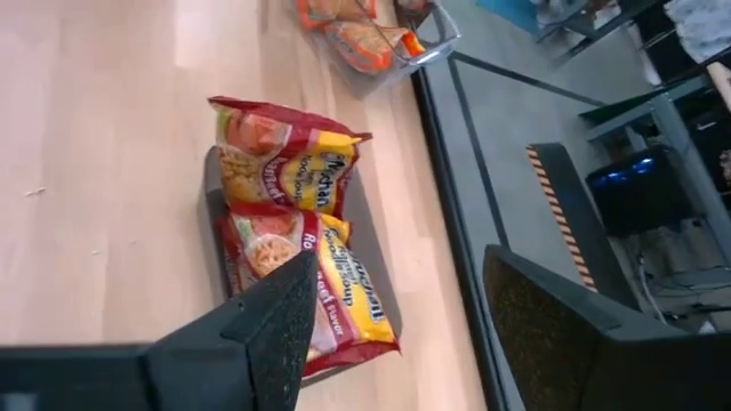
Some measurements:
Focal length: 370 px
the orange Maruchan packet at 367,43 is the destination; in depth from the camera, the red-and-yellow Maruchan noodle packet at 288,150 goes farther
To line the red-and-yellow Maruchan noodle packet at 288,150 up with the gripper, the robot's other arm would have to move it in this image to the right.
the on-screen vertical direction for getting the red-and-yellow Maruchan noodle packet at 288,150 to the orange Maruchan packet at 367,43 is up
